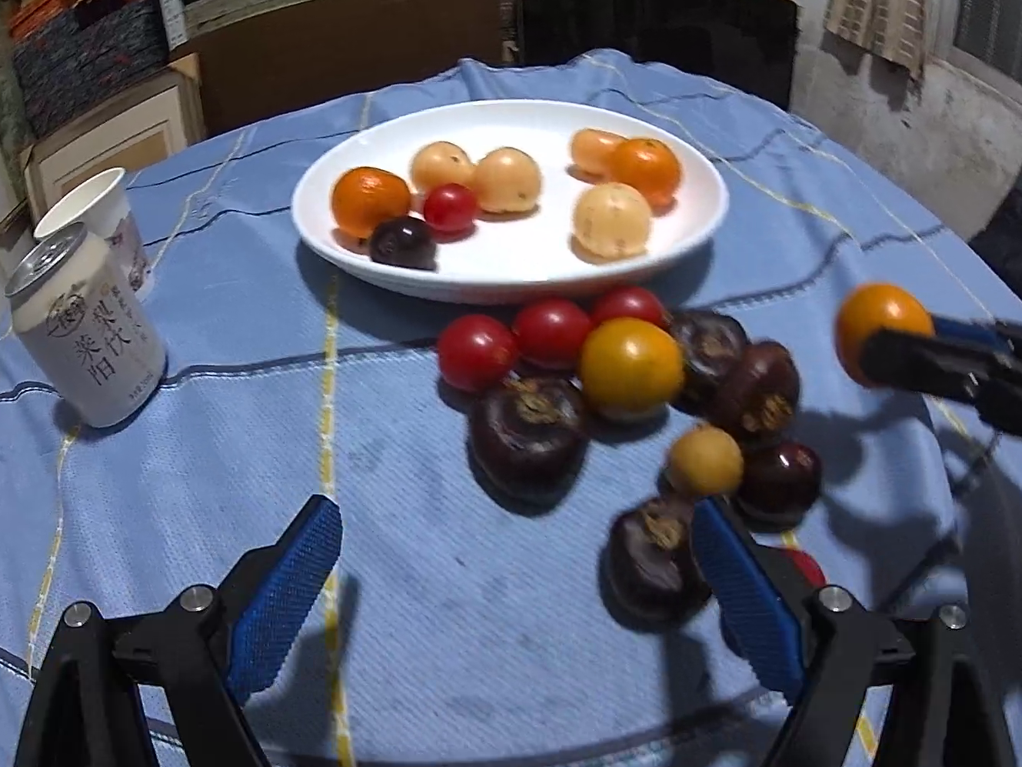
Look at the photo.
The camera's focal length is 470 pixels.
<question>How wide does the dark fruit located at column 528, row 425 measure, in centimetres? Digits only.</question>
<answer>3.8</answer>
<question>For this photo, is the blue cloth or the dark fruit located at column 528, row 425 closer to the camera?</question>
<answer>blue cloth</answer>
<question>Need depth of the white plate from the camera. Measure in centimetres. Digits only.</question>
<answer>23.5</answer>
